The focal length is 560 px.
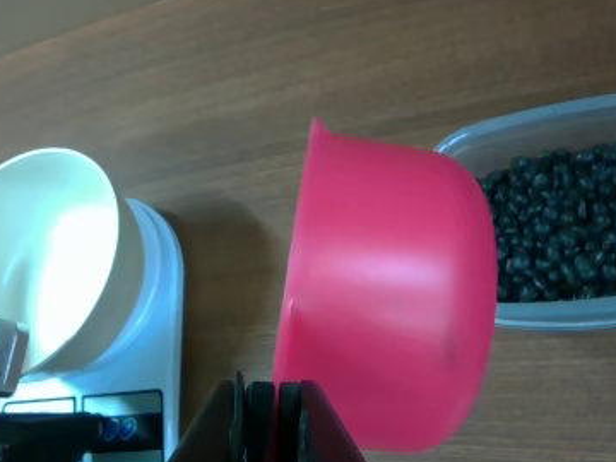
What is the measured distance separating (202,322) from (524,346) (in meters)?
0.218

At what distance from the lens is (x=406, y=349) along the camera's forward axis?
0.368ft

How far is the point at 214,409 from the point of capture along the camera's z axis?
0.261 ft

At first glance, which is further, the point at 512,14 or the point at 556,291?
the point at 512,14

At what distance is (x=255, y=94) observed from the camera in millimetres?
482

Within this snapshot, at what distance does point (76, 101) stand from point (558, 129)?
0.453 m

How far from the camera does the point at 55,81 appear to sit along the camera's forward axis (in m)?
0.579

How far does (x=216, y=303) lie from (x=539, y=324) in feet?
0.738

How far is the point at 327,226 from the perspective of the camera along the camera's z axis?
4.65 inches

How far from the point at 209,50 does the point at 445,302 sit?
46.6cm

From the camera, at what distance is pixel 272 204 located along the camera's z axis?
1.419 feet

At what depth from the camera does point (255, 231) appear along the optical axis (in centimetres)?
42.9

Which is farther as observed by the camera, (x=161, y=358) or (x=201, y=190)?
(x=201, y=190)

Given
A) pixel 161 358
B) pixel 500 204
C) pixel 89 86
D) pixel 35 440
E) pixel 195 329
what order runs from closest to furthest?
pixel 35 440 < pixel 500 204 < pixel 161 358 < pixel 195 329 < pixel 89 86

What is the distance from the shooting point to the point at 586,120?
315 mm

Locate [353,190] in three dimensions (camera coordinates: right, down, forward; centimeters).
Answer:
(1.0, -0.9, 12.3)

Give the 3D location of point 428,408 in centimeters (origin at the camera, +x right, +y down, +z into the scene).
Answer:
(2.4, 3.6, 11.6)

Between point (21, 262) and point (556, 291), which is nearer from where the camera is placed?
point (556, 291)

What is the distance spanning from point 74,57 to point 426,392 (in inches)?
23.24

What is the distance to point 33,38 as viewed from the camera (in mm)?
614

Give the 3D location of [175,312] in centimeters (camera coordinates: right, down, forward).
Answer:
(-9.6, 5.8, 39.8)

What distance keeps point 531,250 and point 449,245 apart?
21.4 cm

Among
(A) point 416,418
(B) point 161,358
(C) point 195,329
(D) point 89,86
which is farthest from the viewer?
(D) point 89,86
